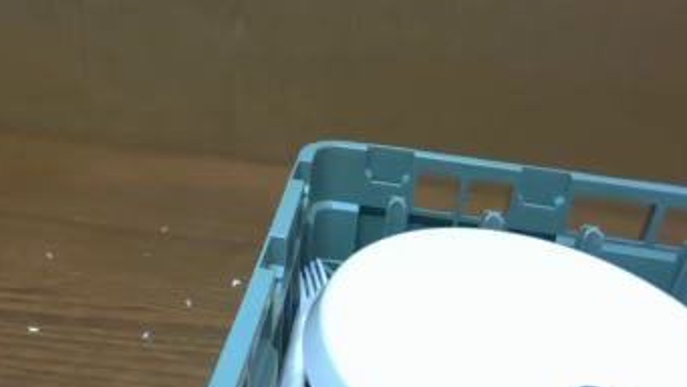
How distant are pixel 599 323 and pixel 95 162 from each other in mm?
460

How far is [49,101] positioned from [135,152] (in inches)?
4.13

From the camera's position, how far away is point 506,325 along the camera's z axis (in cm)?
27.9

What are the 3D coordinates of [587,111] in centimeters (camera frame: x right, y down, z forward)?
(20.7, -7.1, 60.1)

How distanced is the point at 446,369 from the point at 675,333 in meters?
0.105

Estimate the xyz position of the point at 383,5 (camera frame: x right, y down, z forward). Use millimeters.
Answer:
(32, -162, 568)

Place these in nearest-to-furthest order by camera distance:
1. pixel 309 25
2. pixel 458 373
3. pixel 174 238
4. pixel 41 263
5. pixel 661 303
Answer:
pixel 458 373
pixel 661 303
pixel 41 263
pixel 174 238
pixel 309 25

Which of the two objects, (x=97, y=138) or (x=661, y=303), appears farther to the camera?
(x=97, y=138)

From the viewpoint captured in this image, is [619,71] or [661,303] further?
[619,71]

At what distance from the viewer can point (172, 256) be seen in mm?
464

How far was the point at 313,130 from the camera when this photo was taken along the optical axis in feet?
2.037

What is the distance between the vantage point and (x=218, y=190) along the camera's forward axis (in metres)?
0.568

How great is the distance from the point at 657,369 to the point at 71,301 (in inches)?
12.67

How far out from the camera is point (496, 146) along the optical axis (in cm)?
61.8

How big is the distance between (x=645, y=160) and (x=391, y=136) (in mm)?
221

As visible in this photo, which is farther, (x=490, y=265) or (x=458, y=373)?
(x=490, y=265)

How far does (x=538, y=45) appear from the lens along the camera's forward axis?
578 millimetres

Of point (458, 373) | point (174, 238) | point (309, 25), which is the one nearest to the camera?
point (458, 373)

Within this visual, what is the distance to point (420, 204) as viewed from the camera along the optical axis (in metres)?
0.442

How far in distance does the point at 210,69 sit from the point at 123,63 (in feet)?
0.282

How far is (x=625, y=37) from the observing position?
572mm

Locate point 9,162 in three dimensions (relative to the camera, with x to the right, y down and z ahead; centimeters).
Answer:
(-31.1, -2.9, 56.8)

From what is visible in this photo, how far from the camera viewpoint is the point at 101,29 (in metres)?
0.587
